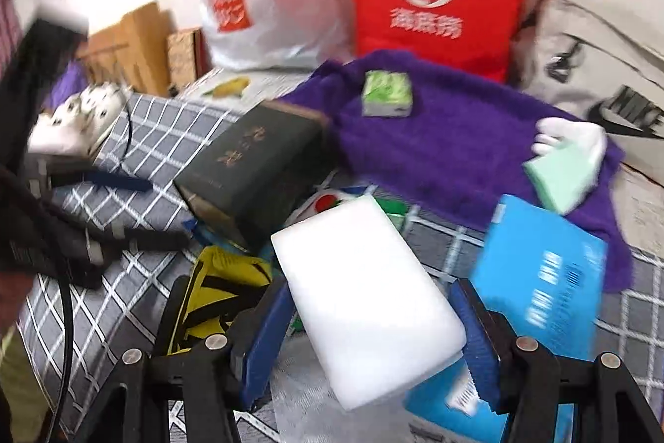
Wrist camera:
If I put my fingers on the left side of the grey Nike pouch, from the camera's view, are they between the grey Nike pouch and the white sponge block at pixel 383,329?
Yes.

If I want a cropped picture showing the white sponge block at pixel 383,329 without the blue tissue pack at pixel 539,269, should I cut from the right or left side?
Right.

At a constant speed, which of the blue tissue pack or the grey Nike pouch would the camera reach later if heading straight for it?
The grey Nike pouch.

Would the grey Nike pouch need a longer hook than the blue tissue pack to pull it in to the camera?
Yes.

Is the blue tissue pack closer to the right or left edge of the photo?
Right.

